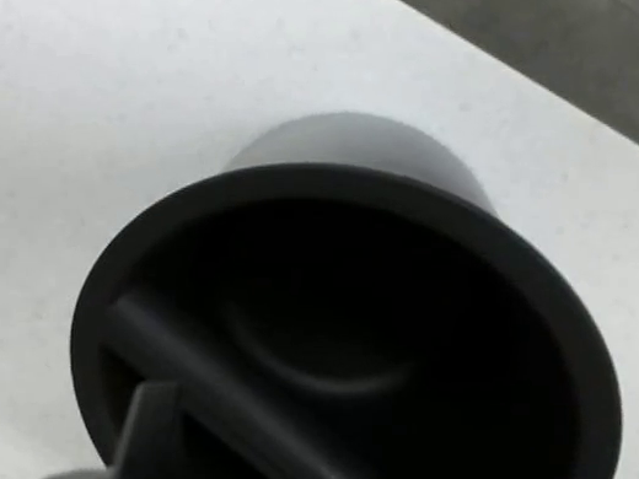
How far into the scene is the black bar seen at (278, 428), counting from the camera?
The black bar seen at (278, 428) sits about 300 mm away.
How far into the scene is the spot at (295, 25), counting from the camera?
The spot at (295, 25) sits about 404 mm away.
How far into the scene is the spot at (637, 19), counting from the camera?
The spot at (637, 19) sits about 1250 mm away.
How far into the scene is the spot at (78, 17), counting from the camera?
The spot at (78, 17) sits about 409 mm away.
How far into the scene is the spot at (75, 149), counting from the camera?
The spot at (75, 149) sits about 428 mm away.
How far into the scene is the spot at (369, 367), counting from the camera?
The spot at (369, 367) sits about 431 mm away.
